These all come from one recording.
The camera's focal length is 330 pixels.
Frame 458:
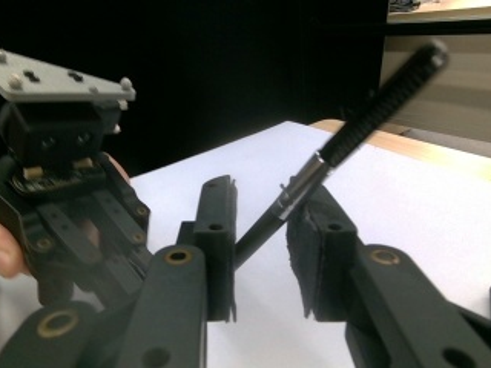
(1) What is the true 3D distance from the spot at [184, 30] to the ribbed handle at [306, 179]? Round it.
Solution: 89 cm
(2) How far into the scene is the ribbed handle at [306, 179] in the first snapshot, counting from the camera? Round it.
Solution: 9 cm
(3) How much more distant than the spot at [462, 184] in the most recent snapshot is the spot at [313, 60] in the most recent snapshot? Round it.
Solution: 79 cm
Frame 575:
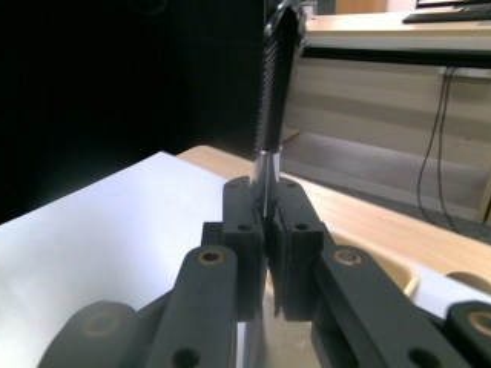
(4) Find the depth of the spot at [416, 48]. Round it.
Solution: 91 cm
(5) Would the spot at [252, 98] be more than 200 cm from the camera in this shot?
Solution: no
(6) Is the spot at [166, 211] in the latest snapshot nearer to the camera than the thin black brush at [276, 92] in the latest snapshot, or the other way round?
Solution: the thin black brush at [276, 92] in the latest snapshot
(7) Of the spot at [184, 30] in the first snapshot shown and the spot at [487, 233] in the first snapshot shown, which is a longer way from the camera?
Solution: the spot at [184, 30] in the first snapshot shown
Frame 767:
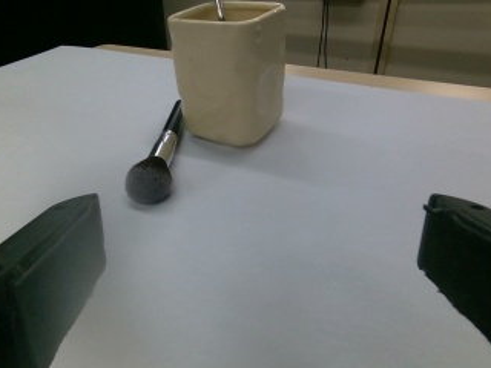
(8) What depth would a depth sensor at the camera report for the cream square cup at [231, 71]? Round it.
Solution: 26 cm
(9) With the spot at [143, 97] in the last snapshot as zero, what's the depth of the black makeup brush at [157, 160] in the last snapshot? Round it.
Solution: -16 cm
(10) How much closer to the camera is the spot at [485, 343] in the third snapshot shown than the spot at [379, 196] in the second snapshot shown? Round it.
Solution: 150 cm
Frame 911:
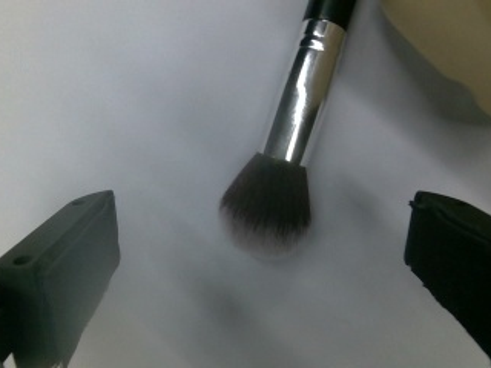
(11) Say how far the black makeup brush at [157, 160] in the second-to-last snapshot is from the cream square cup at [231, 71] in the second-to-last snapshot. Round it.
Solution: 9 cm
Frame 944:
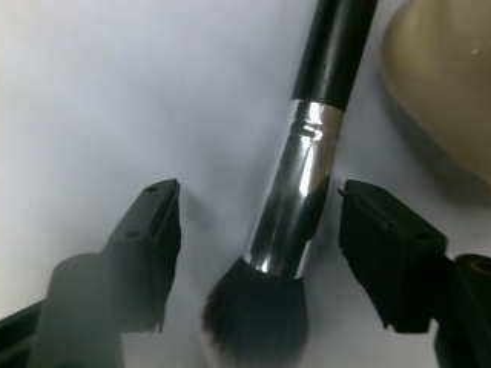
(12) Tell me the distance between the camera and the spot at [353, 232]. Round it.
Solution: 9 cm
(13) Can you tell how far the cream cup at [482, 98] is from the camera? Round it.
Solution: 7 cm
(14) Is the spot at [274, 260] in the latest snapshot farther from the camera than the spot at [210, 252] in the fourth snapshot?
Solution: no
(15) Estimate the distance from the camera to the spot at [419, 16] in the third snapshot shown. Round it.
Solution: 127 cm
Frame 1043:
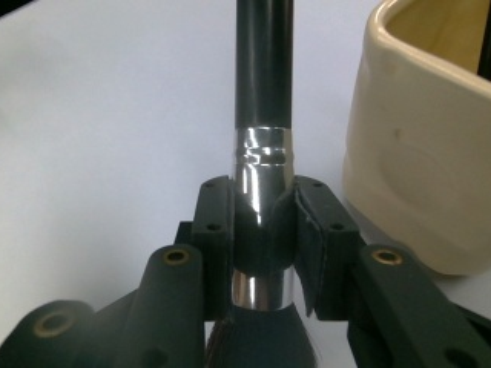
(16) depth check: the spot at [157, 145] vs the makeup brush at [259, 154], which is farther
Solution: the spot at [157, 145]
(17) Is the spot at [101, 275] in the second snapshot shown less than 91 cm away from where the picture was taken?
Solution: yes
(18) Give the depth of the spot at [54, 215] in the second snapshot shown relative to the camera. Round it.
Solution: 51 cm
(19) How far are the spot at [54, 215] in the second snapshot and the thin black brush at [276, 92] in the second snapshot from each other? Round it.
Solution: 54 cm
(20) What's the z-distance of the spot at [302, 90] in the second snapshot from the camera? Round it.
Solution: 163 cm
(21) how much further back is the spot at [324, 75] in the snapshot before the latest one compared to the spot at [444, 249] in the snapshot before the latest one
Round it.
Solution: 3 cm
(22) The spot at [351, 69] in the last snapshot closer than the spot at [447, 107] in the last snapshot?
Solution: no
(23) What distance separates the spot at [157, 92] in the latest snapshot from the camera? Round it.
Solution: 28 cm
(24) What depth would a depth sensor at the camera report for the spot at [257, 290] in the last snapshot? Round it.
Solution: 8 cm
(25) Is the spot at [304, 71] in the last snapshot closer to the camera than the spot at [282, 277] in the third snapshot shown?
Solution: no
